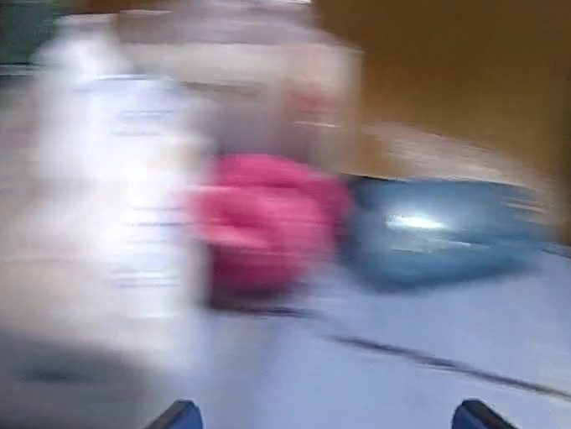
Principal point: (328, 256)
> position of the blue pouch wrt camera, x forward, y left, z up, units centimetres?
[31.0, -4.8, 1.4]
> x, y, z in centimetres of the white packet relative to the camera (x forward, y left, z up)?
[14.5, 7.0, 0.9]
